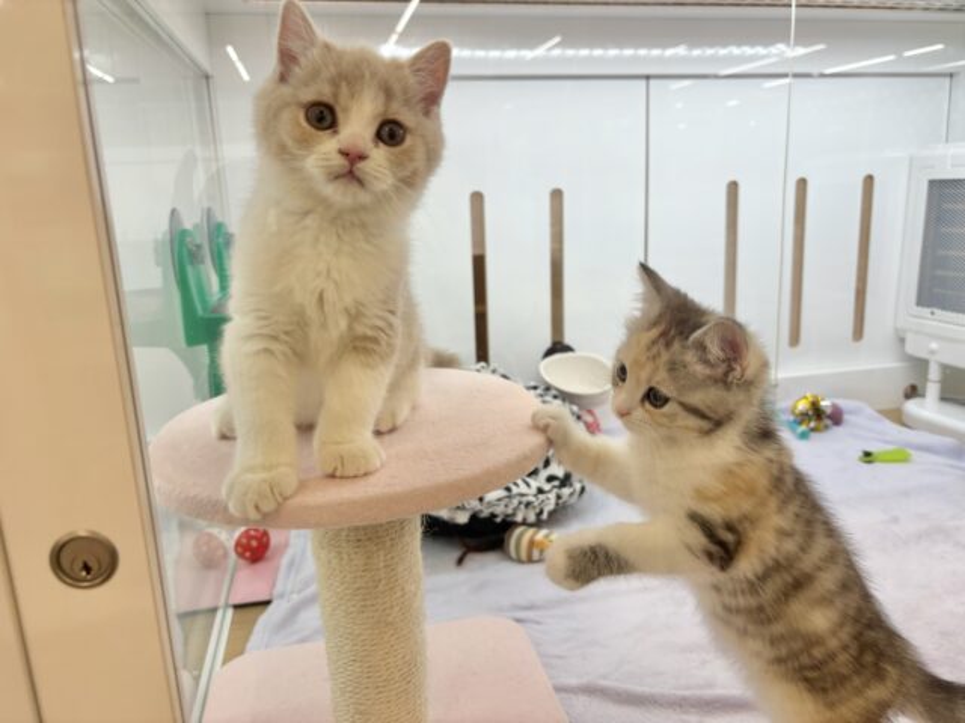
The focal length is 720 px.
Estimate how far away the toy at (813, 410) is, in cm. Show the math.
Edge pixels: (790, 413), (842, 413)
True size ≈ 8.8 cm
Apparent size = 842 - 790 = 52 px
Distance from the camera = focal length × true size / apparent size = 720 × 8.8 / 52 = 121.8 cm
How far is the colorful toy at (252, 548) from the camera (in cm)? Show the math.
Edge pixels: (233, 545), (270, 545)
True size ≈ 4.4 cm
Apparent size = 270 - 233 = 37 px
Distance from the camera = focal length × true size / apparent size = 720 × 4.4 / 37 = 85.6 cm
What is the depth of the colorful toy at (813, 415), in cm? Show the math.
Edge pixels: (790, 413), (843, 413)
True size ≈ 9.0 cm
Apparent size = 843 - 790 = 53 px
Distance from the camera = focal length × true size / apparent size = 720 × 9.0 / 53 = 122.3 cm
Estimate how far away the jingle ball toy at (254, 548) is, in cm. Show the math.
Edge pixels: (233, 545), (270, 545)
True size ≈ 4.4 cm
Apparent size = 270 - 233 = 37 px
Distance from the camera = focal length × true size / apparent size = 720 × 4.4 / 37 = 85.6 cm
